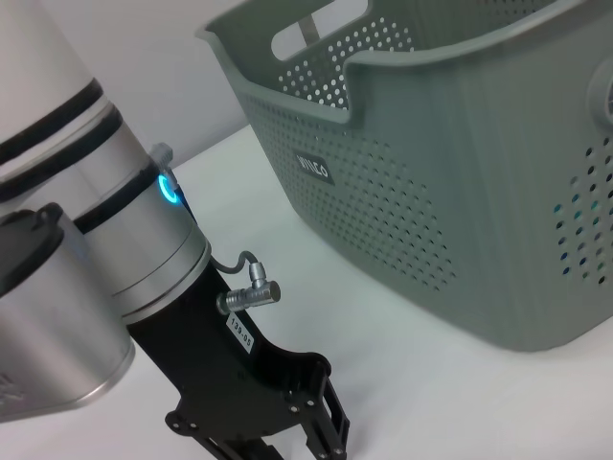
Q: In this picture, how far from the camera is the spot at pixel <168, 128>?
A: 82.8 cm
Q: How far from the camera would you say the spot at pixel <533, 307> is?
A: 31.2 cm
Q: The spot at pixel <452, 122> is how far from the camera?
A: 25.1 cm
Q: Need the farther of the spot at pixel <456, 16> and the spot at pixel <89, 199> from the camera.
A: the spot at pixel <456, 16>
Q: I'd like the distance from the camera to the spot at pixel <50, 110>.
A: 19.5 cm
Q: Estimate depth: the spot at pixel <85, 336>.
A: 18.9 cm
